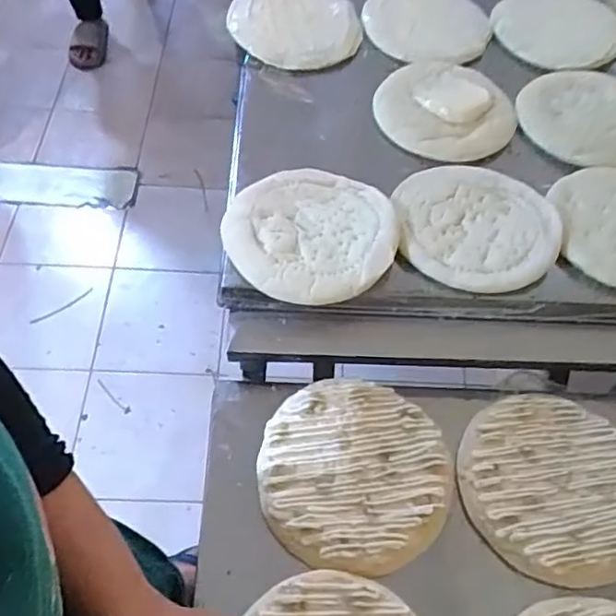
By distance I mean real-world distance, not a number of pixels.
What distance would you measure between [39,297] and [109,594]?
143.6 centimetres

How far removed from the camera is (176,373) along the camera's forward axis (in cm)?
150.9

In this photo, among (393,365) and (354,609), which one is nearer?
(354,609)

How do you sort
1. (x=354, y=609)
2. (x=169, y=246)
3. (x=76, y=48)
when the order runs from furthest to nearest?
(x=76, y=48) > (x=169, y=246) > (x=354, y=609)

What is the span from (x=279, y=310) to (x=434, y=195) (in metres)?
0.248

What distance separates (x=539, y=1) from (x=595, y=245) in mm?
487

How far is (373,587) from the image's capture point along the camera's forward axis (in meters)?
0.587

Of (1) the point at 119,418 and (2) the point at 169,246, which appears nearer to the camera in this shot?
(1) the point at 119,418

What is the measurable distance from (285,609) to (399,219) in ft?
1.425

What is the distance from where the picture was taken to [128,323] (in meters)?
1.600

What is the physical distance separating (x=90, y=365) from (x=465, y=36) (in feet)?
3.628

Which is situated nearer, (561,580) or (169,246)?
(561,580)

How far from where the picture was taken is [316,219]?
0.737m

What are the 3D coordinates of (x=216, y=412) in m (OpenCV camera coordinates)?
(-0.106, 0.120, 0.712)

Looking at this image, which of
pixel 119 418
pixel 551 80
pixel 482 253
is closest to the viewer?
pixel 482 253

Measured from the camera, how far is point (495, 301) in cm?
71.0

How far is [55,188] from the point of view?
5.787 feet

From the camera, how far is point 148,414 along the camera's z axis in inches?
57.03

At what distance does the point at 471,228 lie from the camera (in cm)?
75.2

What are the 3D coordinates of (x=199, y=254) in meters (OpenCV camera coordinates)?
(-0.300, -0.149, 1.712)

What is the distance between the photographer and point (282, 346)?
2.302 feet

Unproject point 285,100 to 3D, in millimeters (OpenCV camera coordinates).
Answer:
(-36, -328, 982)

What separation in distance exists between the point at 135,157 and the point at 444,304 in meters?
1.441
